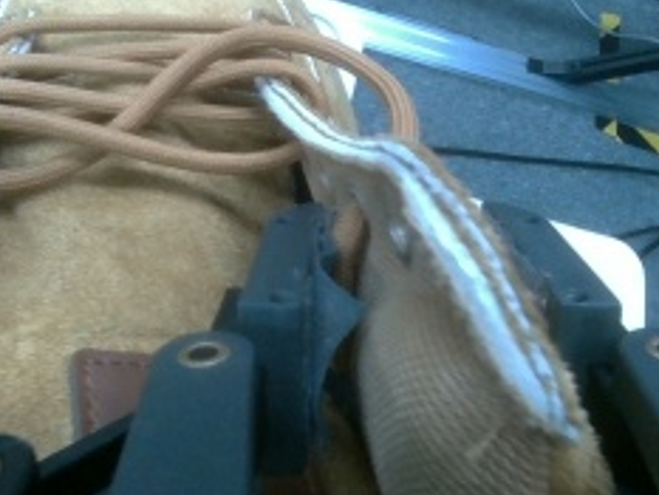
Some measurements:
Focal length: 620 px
### Can you tell me which is farther away, point (x=589, y=86) or point (x=69, y=275)?
Point (x=589, y=86)

### What's the z-distance of point (x=190, y=55) from the camera? Report lengths in m.
0.12 m

### Point (x=287, y=255) is it farther from camera than point (x=586, y=111)?
No

